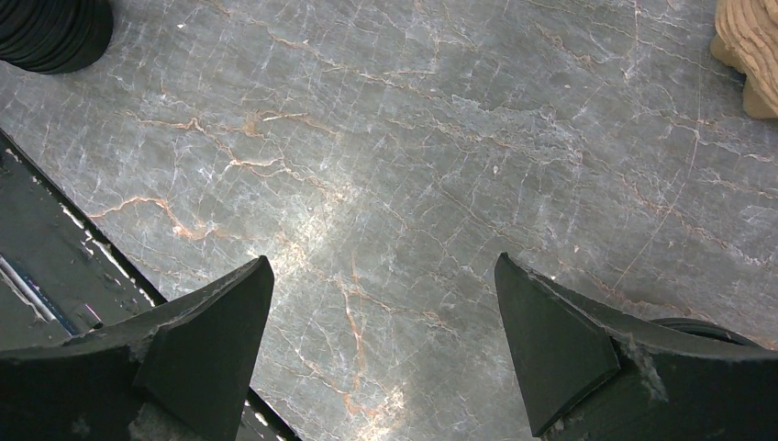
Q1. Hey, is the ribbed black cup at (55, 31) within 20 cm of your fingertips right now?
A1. Nope

